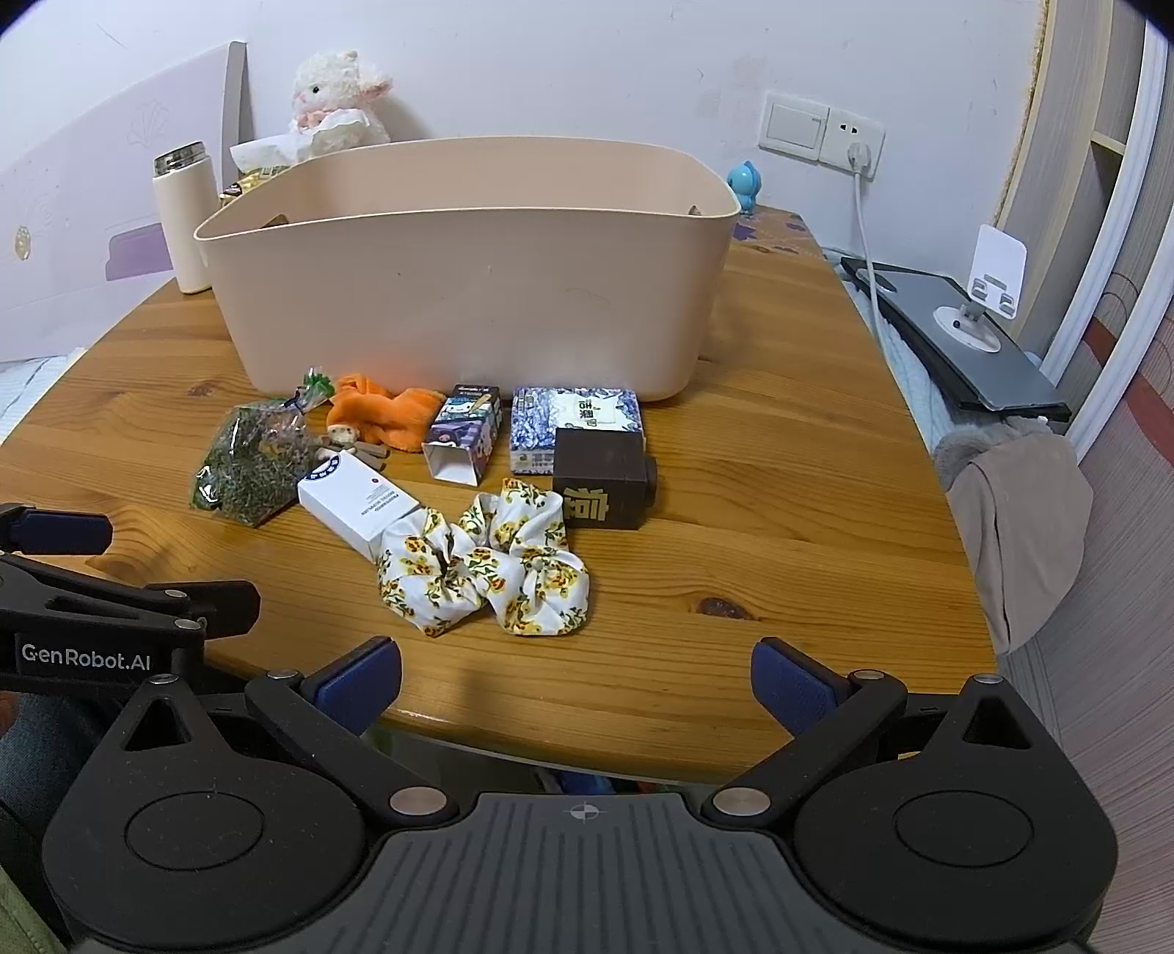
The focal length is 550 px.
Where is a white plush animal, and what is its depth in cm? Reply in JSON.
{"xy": [332, 81], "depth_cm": 48.3}
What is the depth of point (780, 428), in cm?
30.7
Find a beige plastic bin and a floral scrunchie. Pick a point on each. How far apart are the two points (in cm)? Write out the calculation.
Beige plastic bin: at (507, 263), depth: about 22.5 cm
Floral scrunchie: at (507, 555), depth: about 20.4 cm
Gap across the image: about 12.8 cm
Depth gap = 22.5 - 20.4 = 2.1 cm
Total distance = sqrt(gap across the image^2 + depth gap^2) = sqrt(12.8^2 + 2.1^2) = 13.0 cm
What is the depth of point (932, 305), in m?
0.565
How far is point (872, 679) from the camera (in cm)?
8.5
